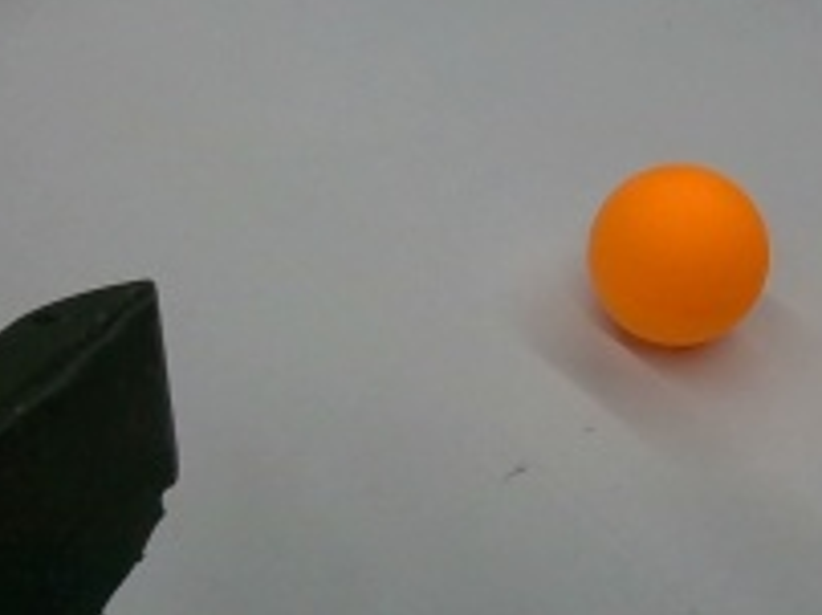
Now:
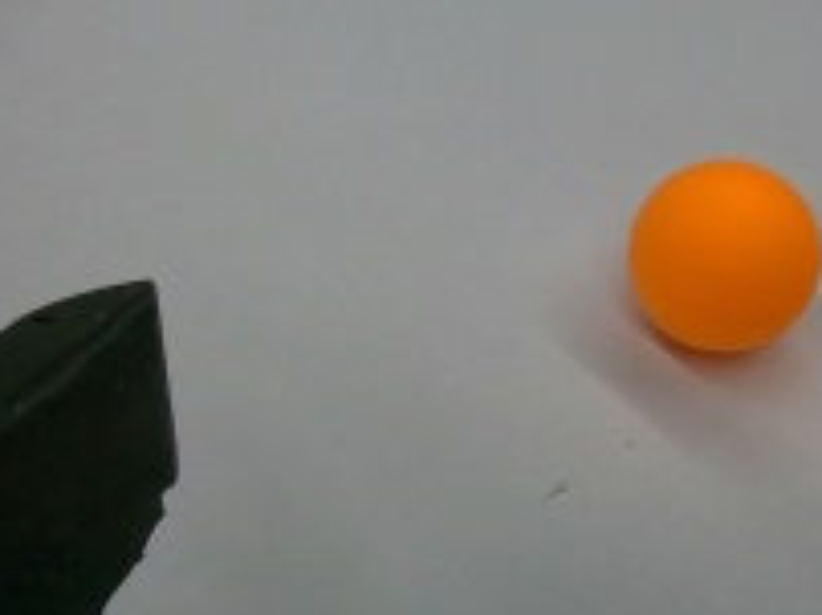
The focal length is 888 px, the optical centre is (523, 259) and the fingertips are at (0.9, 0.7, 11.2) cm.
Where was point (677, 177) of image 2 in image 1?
[635, 180]
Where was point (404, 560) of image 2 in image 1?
[376, 544]
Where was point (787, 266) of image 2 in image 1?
[737, 263]
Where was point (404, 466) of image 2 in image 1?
[377, 455]
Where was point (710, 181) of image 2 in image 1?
[665, 183]
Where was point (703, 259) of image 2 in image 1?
[659, 256]
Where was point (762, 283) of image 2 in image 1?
[714, 278]
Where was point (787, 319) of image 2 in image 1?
[737, 314]
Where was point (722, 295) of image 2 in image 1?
[676, 290]
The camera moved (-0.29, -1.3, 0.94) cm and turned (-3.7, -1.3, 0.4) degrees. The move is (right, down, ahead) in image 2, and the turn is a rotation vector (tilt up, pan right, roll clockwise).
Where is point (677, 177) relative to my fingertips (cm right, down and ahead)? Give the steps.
In image 1: (635, 180)
Lens distortion: small
With the camera's turn undone = (635, 180) rotated by (3.7, 1.3, -0.4) degrees = (656, 121)
Parallax in y = 121 - 177 = -56 px
Pixels from centre = 121 - 259 = -138 px
Depth = (focal length × move down - pixels from centre × move ahead) / parallax = (888 × (-1.3) - (-138) × 0.94) / (-56) = (-1154.4 - (-129.72)) / (-56) = -1024.68 / (-56) = 18.3 cm
Right of the camera = (x - centre x) × depth / focal length = (677 - 523) × 18.3 / 888 = 3.2 cm
Down from the camera = (y - centre y) × depth / focal length = (177 - 259) × 18.3 / 888 = -1.7 cm
Offset = (right, down, depth) - fingertips = (3.2, -1.7, 18.3) - (0.9, 0.7, 11.2) = (2.3, -2.4, 7.1) cm
Would the fingertips close on that exact spot? no
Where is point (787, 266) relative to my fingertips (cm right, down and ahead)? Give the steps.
In image 1: (737, 263)
Lens distortion: small
With the camera's turn undone = (737, 263) rotated by (3.7, 1.3, -0.4) degrees = (759, 204)
Parallax in y = 204 - 266 = -62 px
Pixels from centre = 204 - 259 = -55 px
Depth = (focal length × move down - pixels from centre × move ahead) / parallax = (888 × (-1.3) - (-55) × 0.94) / (-62) = (-1154.4 - (-51.7)) / (-62) = -1102.7 / (-62) = 17.8 cm
Right of the camera = (x - centre x) × depth / focal length = (787 - 523) × 17.8 / 888 = 5.3 cm
Down from the camera = (y - centre y) × depth / focal length = (266 - 259) × 17.8 / 888 = 0.1 cm
Offset = (right, down, depth) - fingertips = (5.3, 0.1, 17.8) - (0.9, 0.7, 11.2) = (4.4, -0.6, 6.6) cm
Would the fingertips close on that exact spot? no
